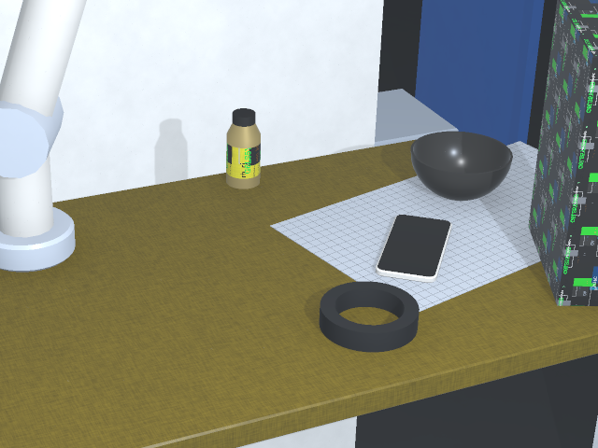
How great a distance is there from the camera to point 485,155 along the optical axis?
5.884 feet

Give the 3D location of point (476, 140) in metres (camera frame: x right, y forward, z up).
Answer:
(0.237, 1.798, 0.112)

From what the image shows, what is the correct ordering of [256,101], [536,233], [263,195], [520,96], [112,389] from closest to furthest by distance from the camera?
[112,389], [536,233], [263,195], [256,101], [520,96]

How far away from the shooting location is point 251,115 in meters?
1.72

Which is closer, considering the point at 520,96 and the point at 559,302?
the point at 559,302

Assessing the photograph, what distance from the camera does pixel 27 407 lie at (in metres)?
1.32

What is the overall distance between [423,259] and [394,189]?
202mm

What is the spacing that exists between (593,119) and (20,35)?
0.62 m

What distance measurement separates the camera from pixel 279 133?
83.48 inches

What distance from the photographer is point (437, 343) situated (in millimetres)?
1445

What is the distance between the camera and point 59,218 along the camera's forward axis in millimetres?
1593

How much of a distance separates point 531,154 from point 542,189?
0.28 m

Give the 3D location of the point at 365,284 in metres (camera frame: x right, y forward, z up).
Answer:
(0.075, 1.501, -0.067)

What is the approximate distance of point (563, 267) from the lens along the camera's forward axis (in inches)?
58.89

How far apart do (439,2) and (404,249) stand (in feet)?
7.43

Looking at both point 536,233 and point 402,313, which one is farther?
point 536,233

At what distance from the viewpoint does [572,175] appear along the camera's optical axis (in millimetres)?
1458
